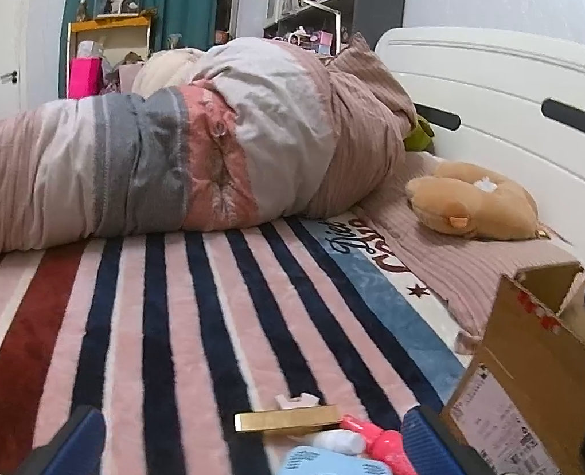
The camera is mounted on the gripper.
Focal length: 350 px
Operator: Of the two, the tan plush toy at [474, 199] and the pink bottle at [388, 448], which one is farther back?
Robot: the tan plush toy
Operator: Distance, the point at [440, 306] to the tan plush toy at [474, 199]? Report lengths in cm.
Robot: 20.1 cm
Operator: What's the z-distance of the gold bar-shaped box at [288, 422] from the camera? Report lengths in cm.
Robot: 25.7 cm
